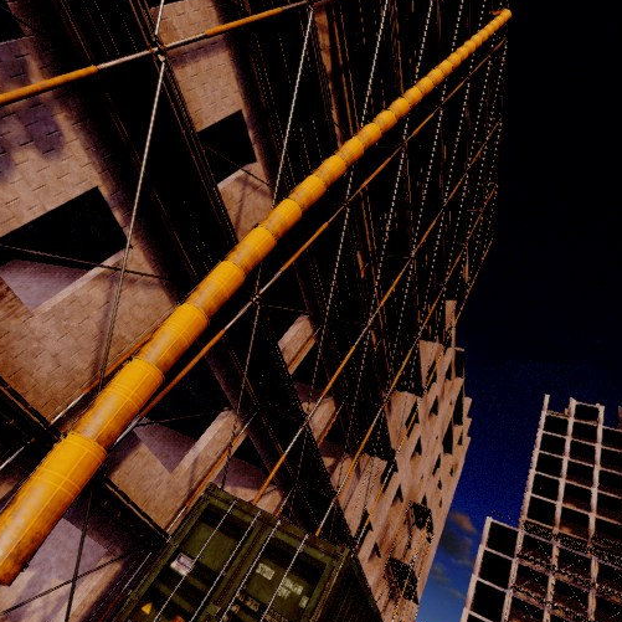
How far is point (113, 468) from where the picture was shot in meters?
7.46

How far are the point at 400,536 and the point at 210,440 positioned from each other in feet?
80.1

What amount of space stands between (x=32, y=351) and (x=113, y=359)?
4.44ft

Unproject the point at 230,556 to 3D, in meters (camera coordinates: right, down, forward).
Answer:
(-1.05, 3.22, 4.95)

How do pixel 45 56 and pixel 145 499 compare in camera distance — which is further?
pixel 145 499

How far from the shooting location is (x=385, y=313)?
57.4 ft

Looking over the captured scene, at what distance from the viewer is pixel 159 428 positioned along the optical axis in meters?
16.4

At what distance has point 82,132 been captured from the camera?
6392 mm

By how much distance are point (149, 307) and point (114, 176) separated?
236 centimetres

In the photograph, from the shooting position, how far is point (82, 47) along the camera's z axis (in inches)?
238

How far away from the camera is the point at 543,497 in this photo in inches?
2475

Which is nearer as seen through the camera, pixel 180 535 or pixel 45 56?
pixel 180 535

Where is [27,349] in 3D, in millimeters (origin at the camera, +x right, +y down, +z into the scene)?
(-4317, 609, 6015)

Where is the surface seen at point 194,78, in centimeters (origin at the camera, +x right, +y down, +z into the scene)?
(-225, -445, 804)

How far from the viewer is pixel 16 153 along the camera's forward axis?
18.6ft

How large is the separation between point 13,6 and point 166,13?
2.65 metres

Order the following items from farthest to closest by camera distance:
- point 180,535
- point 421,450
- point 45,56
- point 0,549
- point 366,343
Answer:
1. point 421,450
2. point 366,343
3. point 45,56
4. point 180,535
5. point 0,549

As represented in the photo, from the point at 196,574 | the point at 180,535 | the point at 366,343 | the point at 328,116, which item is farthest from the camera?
the point at 366,343

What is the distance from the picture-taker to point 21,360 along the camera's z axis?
5.96 metres

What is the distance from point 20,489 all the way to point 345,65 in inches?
507

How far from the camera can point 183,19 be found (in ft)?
25.2

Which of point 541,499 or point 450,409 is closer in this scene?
point 450,409

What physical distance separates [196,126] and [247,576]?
7.94 meters
